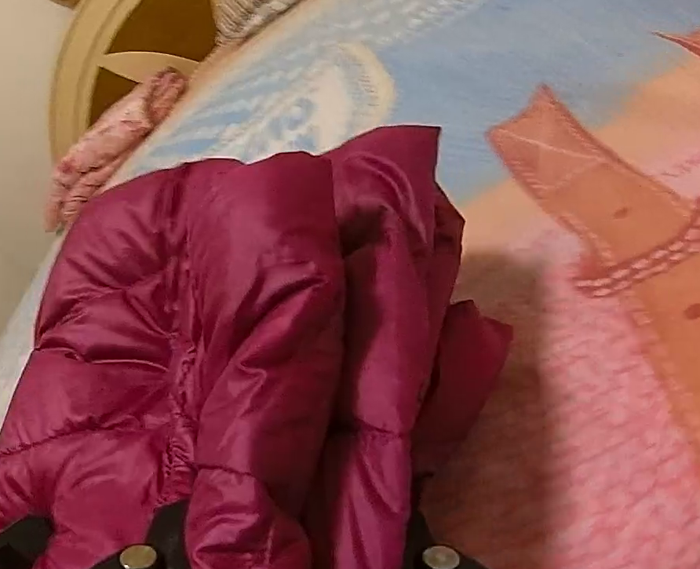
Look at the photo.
1. Which one is more distant from the lens: point [174, 92] or the pink floral cloth at pixel [114, 146]?
point [174, 92]
2. how far between the pink floral cloth at pixel [114, 146] and point [86, 165]
Give it in mm. Digits only.
110
3. How do point [42, 249] and point [306, 359] compare, which is closer to the camera?
point [306, 359]
4. Need depth of point [108, 103] from the camera. Give it in mm. Digits only.
1550
5. the camera and point [86, 165] less than 500 mm apart?
nope
